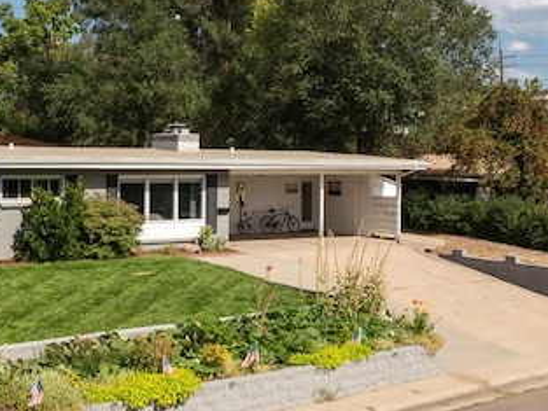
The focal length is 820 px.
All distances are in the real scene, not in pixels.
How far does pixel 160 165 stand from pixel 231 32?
26338mm

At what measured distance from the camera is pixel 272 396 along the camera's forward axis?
10.1 m

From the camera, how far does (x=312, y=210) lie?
1049 inches

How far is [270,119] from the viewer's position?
36834 millimetres

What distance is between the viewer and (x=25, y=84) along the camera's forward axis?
42033 mm

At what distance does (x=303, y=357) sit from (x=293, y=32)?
24725 mm

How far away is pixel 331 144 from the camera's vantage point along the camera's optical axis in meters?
35.1

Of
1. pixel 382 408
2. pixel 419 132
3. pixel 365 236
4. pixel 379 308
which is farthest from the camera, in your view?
pixel 419 132

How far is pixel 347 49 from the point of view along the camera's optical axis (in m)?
32.2

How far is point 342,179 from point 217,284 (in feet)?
35.3

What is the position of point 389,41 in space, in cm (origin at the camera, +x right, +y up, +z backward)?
(437, 630, -3225)

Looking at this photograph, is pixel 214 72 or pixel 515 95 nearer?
pixel 515 95

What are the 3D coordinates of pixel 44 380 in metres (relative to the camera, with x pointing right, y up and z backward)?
(-2.43, -1.86, -8.55)

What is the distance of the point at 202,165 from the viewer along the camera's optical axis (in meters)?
20.6

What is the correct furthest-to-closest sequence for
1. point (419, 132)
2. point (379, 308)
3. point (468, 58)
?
point (468, 58), point (419, 132), point (379, 308)

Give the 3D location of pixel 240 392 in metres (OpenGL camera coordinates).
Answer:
(-0.40, -2.23, -9.82)

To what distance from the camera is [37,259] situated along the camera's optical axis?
17.5 meters

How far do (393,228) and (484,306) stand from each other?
27.0 ft

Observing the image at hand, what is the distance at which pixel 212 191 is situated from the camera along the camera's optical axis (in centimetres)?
2142

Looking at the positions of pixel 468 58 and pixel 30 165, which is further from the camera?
pixel 468 58

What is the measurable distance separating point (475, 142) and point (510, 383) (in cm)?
1571

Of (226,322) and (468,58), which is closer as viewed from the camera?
(226,322)

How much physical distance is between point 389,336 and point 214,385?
3.47m
